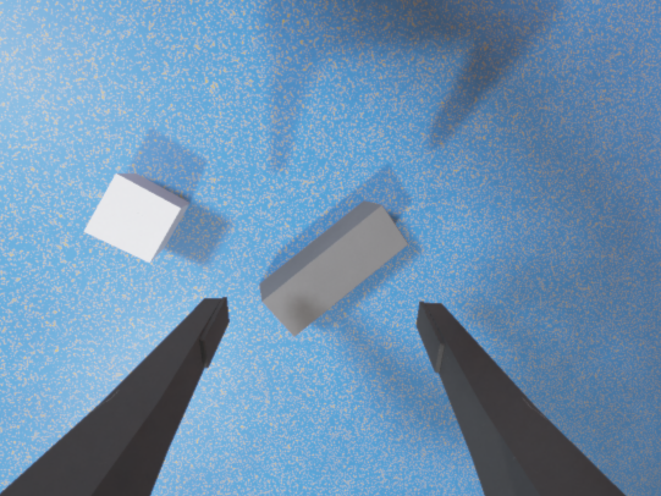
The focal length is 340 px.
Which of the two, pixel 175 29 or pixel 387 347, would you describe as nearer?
pixel 175 29

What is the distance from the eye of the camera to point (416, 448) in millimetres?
288

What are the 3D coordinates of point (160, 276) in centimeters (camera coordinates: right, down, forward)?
(-10.5, 1.8, 20.9)

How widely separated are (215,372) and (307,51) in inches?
8.37

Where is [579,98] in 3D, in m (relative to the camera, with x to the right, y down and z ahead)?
(0.184, -0.110, 0.255)

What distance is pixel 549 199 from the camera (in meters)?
0.27

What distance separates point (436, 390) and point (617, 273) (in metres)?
0.19

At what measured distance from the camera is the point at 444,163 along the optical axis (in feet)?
0.79

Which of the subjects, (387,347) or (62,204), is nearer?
(62,204)

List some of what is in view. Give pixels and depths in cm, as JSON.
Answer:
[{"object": "block", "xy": [331, 266], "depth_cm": 19.9}]

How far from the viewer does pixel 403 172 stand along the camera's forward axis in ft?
0.77

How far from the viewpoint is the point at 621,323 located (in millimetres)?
316

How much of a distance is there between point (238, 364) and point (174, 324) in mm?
51

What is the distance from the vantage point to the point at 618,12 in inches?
9.77

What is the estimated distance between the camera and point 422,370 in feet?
0.89

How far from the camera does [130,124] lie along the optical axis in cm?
18.8

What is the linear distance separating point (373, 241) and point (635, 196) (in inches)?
9.77
